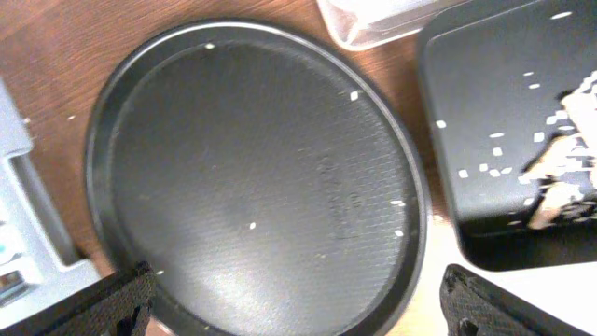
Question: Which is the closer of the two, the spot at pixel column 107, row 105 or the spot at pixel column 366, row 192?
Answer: The spot at pixel column 366, row 192.

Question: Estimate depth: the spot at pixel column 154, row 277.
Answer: 369 millimeters.

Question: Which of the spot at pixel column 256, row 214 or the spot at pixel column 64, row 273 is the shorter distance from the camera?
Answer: The spot at pixel column 256, row 214.

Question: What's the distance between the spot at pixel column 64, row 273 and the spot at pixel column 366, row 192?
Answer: 359 millimeters.

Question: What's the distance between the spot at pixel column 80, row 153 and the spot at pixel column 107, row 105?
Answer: 89 millimeters.

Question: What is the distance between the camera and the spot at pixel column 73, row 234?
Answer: 393 millimeters.

